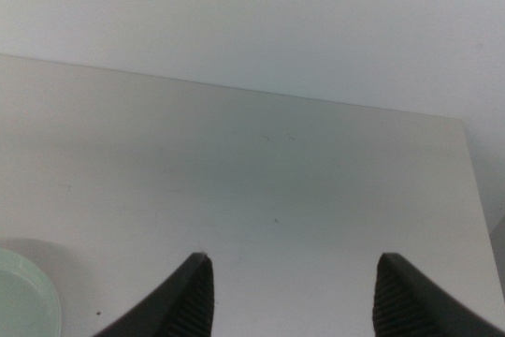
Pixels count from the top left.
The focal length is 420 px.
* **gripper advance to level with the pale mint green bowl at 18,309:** 19.7cm
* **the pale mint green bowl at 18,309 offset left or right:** 22.6cm left
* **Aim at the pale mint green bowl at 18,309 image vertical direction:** down
